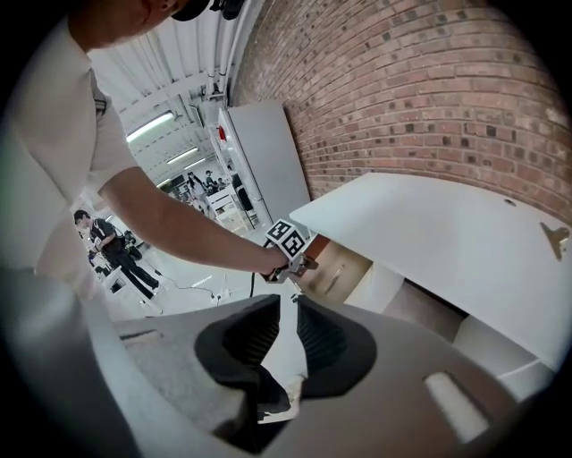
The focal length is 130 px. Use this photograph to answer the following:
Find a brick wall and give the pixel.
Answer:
[428,98]

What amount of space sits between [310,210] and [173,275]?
2557 millimetres

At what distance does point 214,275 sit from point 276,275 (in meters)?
1.57

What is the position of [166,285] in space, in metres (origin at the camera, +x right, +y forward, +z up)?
(-1.919, 1.644, -0.933)

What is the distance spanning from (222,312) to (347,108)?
1042 mm

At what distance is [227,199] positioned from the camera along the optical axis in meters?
2.05

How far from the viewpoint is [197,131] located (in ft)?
10.78

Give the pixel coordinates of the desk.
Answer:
(448,241)

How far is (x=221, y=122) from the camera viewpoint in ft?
3.18

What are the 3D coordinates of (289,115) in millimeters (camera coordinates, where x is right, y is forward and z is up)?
(24, 1096, 1084)

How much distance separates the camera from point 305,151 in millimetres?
1211

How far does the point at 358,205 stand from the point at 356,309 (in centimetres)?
44.3

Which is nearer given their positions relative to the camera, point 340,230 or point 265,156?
point 340,230

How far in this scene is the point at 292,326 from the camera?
0.78 m

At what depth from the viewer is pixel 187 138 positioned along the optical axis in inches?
128.91

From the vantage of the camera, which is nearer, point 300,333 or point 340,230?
point 300,333

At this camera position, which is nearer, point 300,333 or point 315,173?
point 300,333

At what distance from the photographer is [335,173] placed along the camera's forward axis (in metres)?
1.03

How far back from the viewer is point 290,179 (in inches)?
50.43
